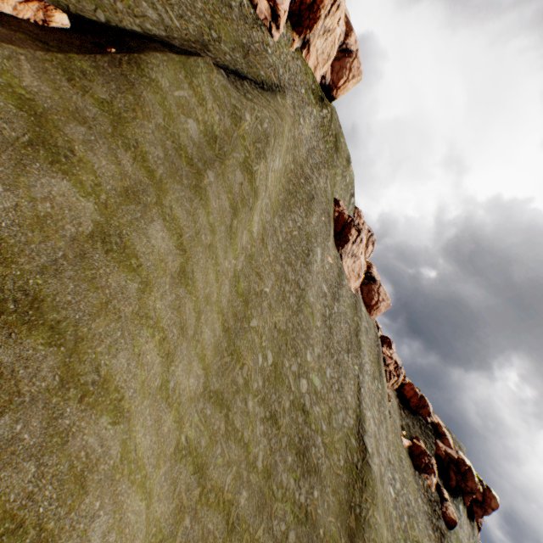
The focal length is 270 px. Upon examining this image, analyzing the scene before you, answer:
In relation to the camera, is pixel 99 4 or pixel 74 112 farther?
pixel 99 4

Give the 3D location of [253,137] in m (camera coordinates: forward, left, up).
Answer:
(21.03, 1.41, 10.42)

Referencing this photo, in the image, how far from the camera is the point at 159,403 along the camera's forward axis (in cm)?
1084

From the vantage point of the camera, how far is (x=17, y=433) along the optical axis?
6.34m

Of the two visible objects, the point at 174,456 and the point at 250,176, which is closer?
the point at 174,456

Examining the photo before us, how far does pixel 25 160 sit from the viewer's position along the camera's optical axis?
25.9 ft

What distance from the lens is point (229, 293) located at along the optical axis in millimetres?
18781

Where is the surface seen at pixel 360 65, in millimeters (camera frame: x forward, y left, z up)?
(57094, -18645, 43266)

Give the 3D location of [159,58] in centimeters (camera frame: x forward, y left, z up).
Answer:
(1409, 579, 1103)

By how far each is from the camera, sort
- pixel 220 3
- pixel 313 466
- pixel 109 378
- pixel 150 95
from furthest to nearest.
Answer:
1. pixel 220 3
2. pixel 313 466
3. pixel 150 95
4. pixel 109 378

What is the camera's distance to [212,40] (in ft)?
90.6

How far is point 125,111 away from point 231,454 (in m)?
18.5

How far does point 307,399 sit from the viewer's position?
2517 cm

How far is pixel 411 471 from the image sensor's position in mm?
46938

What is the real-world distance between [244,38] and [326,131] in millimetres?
24407

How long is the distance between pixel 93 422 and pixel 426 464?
61.4m

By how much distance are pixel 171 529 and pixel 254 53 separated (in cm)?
4491

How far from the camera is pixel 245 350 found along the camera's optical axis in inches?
768

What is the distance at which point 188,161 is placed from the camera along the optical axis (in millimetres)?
14695

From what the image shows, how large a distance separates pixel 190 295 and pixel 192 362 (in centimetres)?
348

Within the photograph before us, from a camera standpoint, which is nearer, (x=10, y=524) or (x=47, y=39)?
(x=10, y=524)

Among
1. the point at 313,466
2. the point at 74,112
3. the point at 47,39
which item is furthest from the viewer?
the point at 313,466

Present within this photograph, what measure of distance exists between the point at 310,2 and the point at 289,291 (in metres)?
48.5
